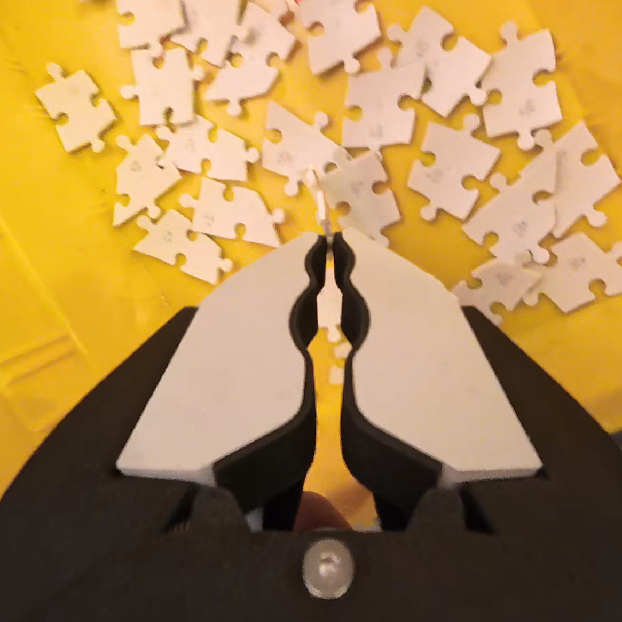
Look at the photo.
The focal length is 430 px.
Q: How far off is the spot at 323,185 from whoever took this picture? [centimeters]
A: 16.5 cm.
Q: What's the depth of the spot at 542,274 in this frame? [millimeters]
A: 157 mm.
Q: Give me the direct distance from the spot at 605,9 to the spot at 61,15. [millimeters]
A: 200 mm.
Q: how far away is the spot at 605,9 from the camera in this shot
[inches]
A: 4.1 in.
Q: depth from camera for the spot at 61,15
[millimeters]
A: 172 mm.
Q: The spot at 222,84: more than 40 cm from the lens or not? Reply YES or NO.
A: NO.
